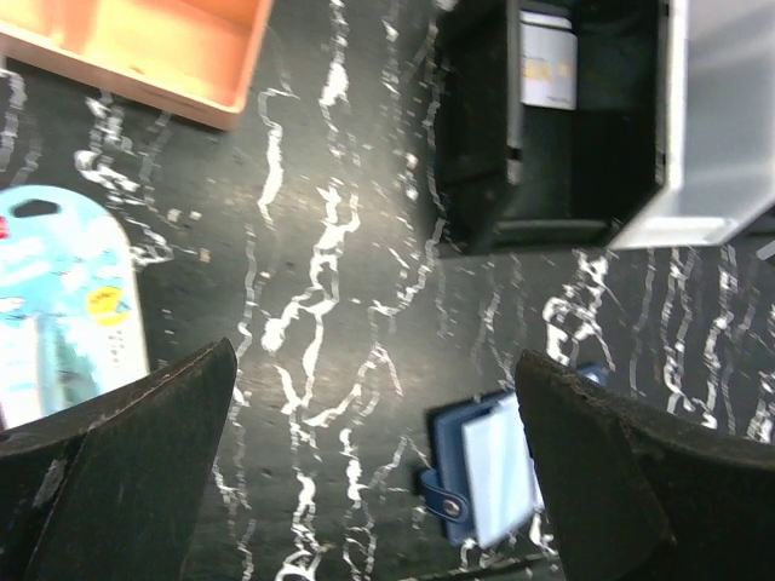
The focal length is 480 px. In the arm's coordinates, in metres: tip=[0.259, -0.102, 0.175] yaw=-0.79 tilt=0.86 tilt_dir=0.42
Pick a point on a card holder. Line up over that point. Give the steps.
Card holder: at (480, 489)
Going straight down, the gripper lands at: (280, 303)
Error right in the image ≈ 0.134 m
Error up in the image ≈ -0.136 m
Image right, in the arm's axes = (cos(yaw), sin(yaw)) = (cos(-0.79), sin(-0.79)) = (0.704, -0.710)
Image up, in the arm's axes = (-sin(yaw), cos(yaw)) = (0.710, 0.704)
Move = error right × image right + error up × image up = 0.134 × (0.704, -0.710) + (-0.136) × (0.710, 0.704) = (-0.002, -0.191) m
Target = tip + move = (0.259, -0.102) + (-0.002, -0.191) = (0.257, -0.293) m
Distance to move = √((-0.002)² + (-0.191)²) = 0.191 m
Lined up already (within 0.02 m)? 0.191 ≥ 0.02, so no
